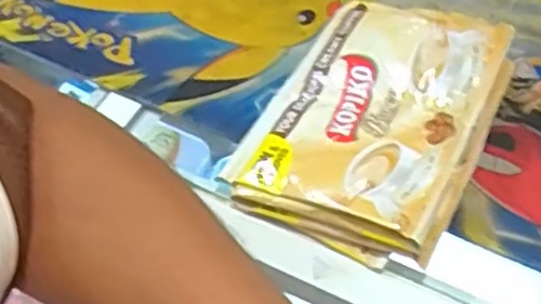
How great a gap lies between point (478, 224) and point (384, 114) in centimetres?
8.4

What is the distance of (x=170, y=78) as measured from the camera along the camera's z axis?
499 mm

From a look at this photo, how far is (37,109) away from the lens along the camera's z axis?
30.4 cm

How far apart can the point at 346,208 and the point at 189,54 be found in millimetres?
178

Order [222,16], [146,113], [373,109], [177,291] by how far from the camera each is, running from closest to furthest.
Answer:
[177,291] < [373,109] < [146,113] < [222,16]

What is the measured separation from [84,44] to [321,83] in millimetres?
175

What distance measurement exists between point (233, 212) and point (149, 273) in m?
0.15

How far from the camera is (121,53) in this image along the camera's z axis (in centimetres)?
51.1

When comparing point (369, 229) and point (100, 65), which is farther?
point (100, 65)

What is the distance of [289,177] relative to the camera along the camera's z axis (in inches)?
16.22

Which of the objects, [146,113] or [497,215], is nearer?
[497,215]

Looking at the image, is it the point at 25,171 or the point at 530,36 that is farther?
the point at 530,36

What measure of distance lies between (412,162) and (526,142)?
98mm

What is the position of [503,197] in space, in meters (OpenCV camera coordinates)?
(0.140, 0.027, 0.438)

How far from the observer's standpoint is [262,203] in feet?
1.39

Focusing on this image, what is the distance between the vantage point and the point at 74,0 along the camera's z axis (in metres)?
0.55

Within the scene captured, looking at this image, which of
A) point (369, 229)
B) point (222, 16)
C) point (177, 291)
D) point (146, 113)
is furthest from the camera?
point (222, 16)

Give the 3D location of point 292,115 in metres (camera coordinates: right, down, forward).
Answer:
(0.014, -0.022, 0.449)

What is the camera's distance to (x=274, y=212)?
422 mm

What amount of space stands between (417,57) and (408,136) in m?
0.06

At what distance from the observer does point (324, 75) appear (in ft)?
1.52

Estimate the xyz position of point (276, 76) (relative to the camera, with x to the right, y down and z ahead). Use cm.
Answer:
(0.4, -5.1, 49.2)

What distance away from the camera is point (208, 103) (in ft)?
1.58
